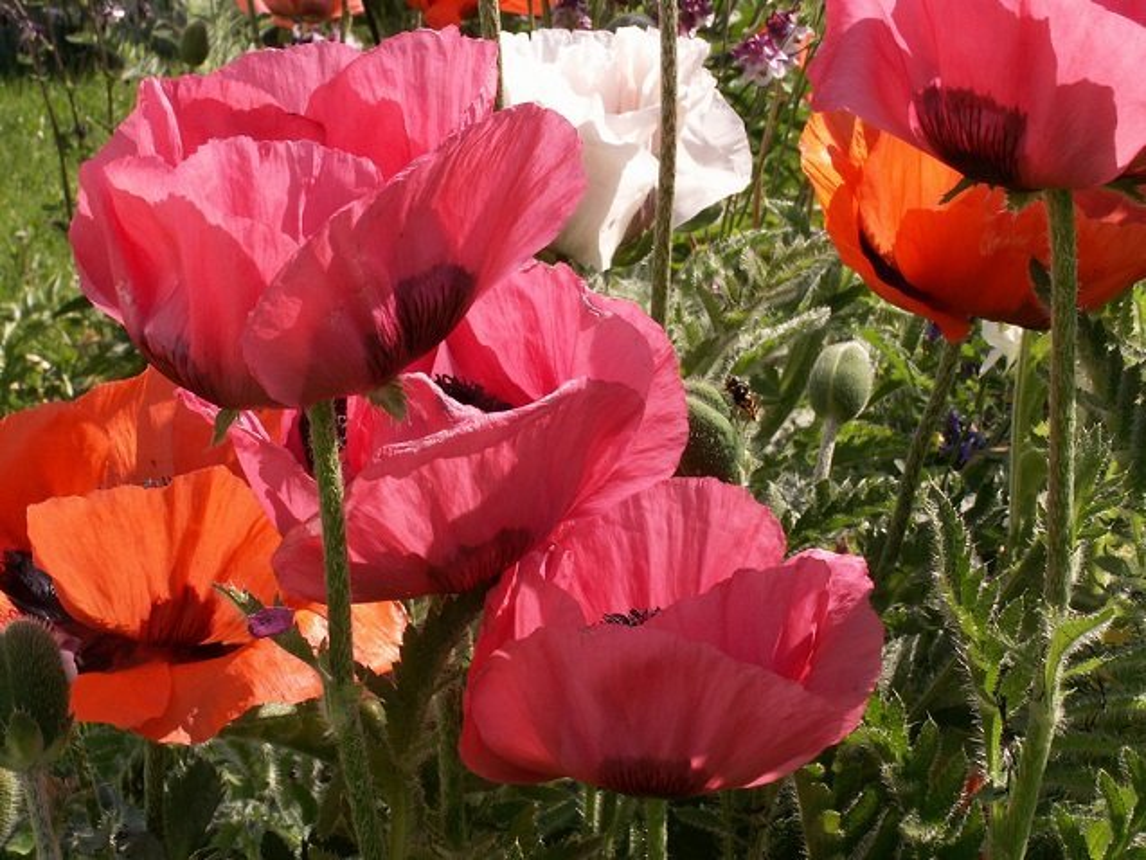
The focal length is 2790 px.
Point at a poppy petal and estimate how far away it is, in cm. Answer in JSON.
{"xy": [477, 502], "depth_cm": 67.9}
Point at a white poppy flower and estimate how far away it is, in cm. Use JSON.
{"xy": [628, 126], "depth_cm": 97.8}
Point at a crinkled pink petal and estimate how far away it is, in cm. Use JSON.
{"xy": [637, 715], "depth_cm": 68.1}
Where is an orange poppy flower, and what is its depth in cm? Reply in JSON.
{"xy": [179, 607], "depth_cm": 79.2}
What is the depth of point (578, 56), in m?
1.01
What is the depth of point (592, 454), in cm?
69.6
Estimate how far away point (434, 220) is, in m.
0.66
